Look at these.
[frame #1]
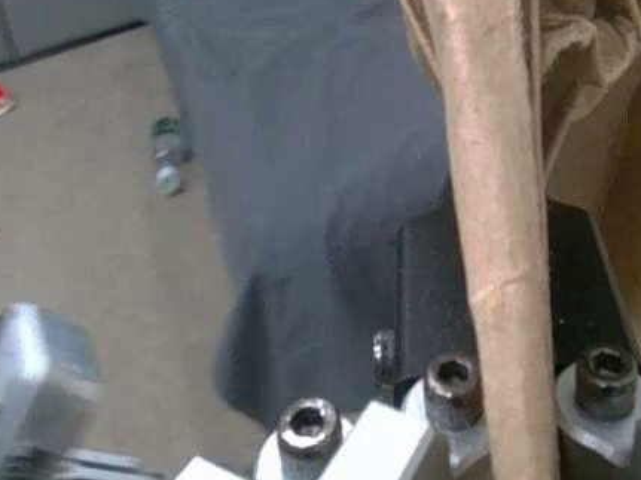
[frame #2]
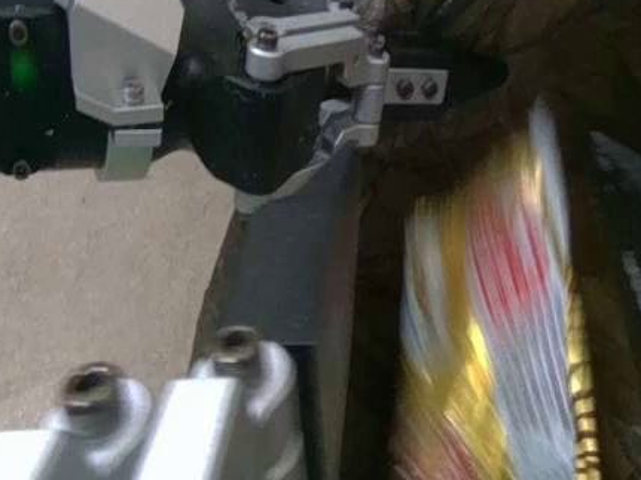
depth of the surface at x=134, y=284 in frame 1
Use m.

1.19 m

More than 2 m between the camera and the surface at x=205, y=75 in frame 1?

no

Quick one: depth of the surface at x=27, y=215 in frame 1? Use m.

1.41 m

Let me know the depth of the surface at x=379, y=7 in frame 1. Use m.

0.90 m

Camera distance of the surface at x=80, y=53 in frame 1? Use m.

1.94 m

